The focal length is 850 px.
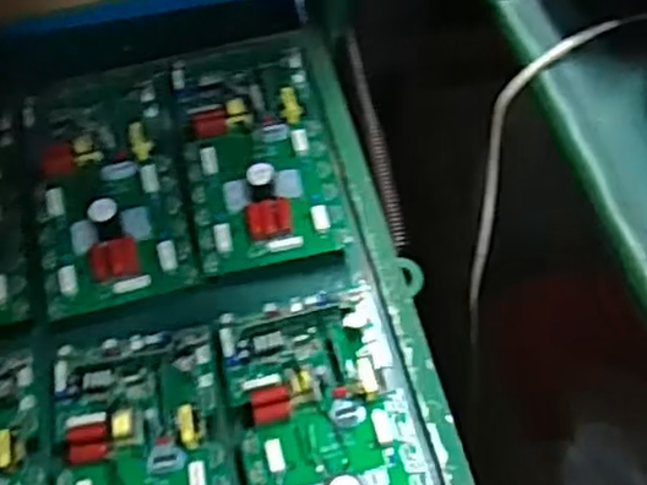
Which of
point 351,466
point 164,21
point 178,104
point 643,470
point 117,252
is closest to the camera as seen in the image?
point 643,470

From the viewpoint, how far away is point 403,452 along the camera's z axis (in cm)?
62.8

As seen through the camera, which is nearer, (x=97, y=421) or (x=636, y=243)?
(x=636, y=243)

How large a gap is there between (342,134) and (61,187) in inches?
9.90

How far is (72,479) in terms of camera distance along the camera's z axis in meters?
0.605

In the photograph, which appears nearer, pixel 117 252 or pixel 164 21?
pixel 117 252

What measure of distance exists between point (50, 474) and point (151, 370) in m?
0.103

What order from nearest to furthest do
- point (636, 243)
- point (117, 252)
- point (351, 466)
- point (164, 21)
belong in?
point (636, 243) → point (351, 466) → point (117, 252) → point (164, 21)

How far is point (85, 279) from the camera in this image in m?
0.681

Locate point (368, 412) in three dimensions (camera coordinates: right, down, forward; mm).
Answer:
(32, 124, 626)

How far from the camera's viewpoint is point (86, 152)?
72.6 cm

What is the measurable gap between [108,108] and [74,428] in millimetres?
297

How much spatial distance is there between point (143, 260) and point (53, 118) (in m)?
0.171

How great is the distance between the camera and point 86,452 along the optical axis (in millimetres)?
611

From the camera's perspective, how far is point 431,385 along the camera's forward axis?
0.656 m

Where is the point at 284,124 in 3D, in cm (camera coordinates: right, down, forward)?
(-3.4, -10.5, 74.5)

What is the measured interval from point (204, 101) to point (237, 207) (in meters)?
0.125

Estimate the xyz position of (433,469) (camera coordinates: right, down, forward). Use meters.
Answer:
(0.080, 0.166, 0.628)

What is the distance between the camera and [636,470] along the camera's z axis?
556 mm

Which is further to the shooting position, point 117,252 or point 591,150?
point 117,252

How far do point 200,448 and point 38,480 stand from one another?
0.119 metres

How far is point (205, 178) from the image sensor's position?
0.728 meters

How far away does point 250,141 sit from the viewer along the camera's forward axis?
0.742 metres
